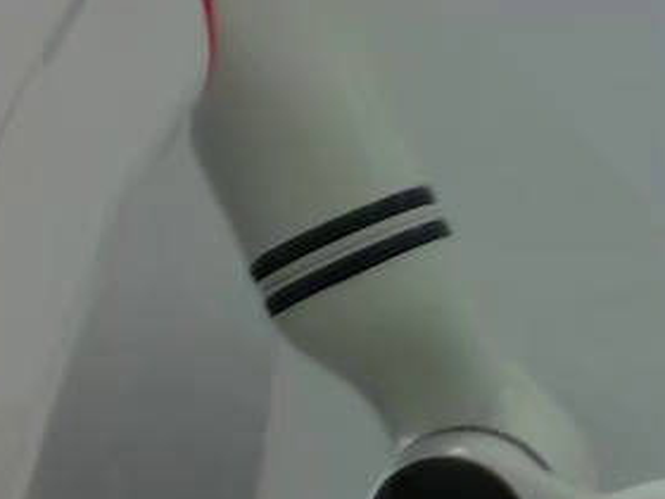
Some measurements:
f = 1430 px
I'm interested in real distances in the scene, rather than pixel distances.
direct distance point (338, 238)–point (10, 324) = 150 mm.
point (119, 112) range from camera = 380 mm.
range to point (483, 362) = 489 mm.
